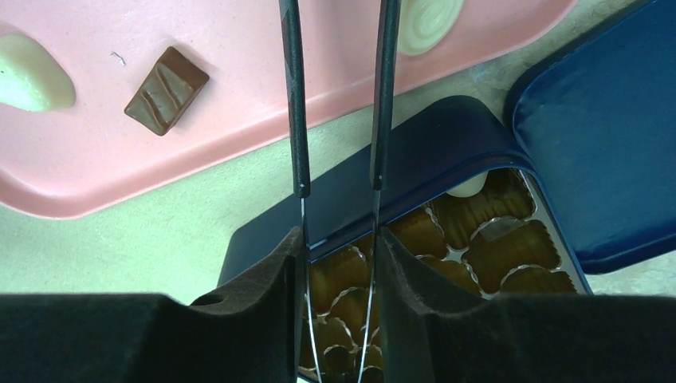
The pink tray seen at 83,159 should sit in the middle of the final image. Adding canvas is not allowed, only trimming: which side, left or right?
right
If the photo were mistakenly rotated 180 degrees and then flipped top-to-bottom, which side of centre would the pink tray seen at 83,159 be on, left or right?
right
